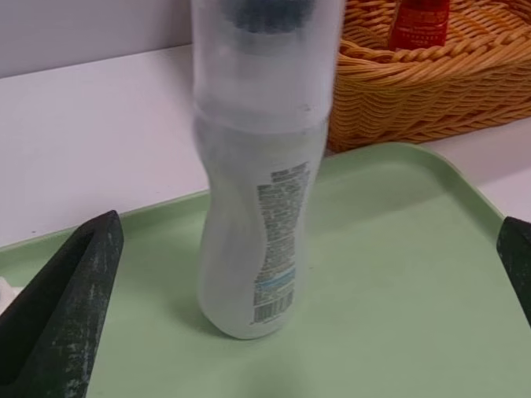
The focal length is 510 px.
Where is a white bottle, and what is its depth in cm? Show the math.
Position in the image: (257, 218)
Edges: (197, 149), (324, 149)
Span in the image = 324 - 197 = 127 px
True span: about 4.0 cm
Depth = focal length * true span / span in the image = 510 * 4.0 / 127 = 16.1 cm
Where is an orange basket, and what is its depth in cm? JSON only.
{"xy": [521, 53], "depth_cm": 24.0}
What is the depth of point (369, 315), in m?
0.236
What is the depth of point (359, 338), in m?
0.228
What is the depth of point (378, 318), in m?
0.235
